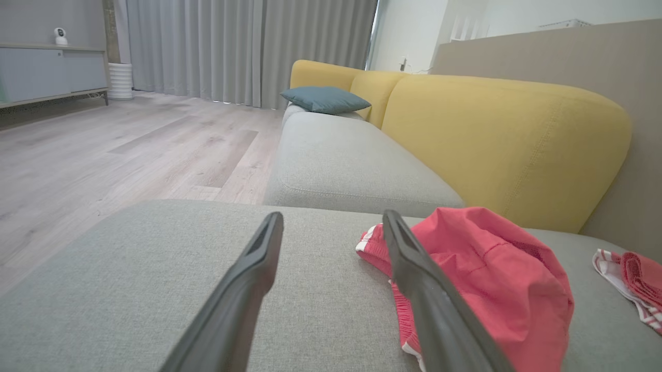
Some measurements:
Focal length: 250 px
quick q: pixel (448, 133) under 200 cm from the cam? Return JSON.
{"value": true}
If I'm looking through this camera, how far away is pixel (556, 115) (centimeters)? Return JSON.
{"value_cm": 56.5}
Would you say the red mound at (492, 278) lies more than 50 cm from where the camera is? Return JSON.
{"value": false}
What's the distance to pixel (597, 241) from the camera position (centimeters)? Return JSON.
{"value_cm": 57.9}
What's the front-to-back distance from pixel (451, 200) to pixel (317, 44), relative to the camera (centimeters)? Return JSON.
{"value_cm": 259.2}
which is nearer, pixel (79, 35) or pixel (577, 31)
Return JSON.
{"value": "pixel (577, 31)"}
